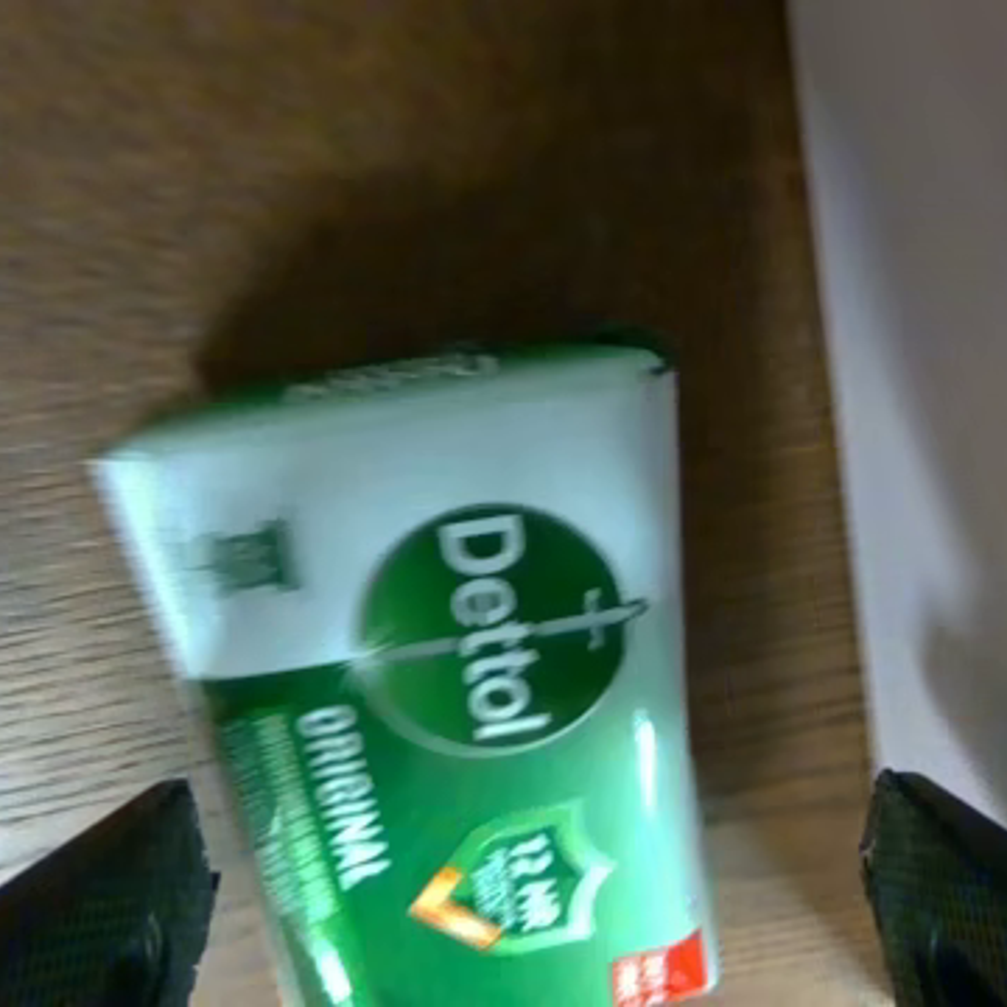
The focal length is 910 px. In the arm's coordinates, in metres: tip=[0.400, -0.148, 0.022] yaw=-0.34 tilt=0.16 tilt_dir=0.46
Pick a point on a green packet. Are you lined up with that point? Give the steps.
Green packet: at (398, 518)
Where the gripper would land: (537, 797)
Error right in the image ≈ -0.014 m
Error up in the image ≈ 0.033 m
Image right, in the arm's axes = (cos(yaw), sin(yaw)) = (cos(-0.34), sin(-0.34)) = (0.943, -0.333)
Image up, in the arm's axes = (-sin(yaw), cos(yaw)) = (0.333, 0.943)
Move = error right × image right + error up × image up = -0.014 × (0.943, -0.333) + 0.033 × (0.333, 0.943) = (-0.002, 0.036) m
New position = tip + move = (0.400, -0.148) + (-0.002, 0.036) = (0.398, -0.112) m
Length of the move = √((-0.002)² + 0.036²) = 0.036 m
Lined up (within 0.02 m)? 0.036 ≥ 0.02, so no
